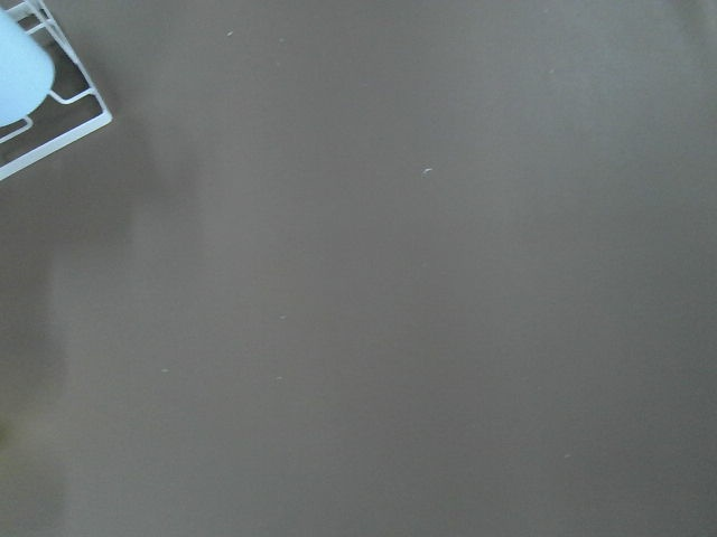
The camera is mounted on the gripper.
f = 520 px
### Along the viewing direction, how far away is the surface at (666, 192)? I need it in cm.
47.1cm or so.

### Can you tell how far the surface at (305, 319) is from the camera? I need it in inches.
17.0in from the camera.

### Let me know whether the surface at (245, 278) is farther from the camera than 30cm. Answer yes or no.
yes

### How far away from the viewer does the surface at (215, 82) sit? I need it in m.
Roughly 0.463m from the viewpoint.

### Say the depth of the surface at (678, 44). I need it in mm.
Its depth is about 497mm.

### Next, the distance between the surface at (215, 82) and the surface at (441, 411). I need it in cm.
That's roughly 34.5cm.

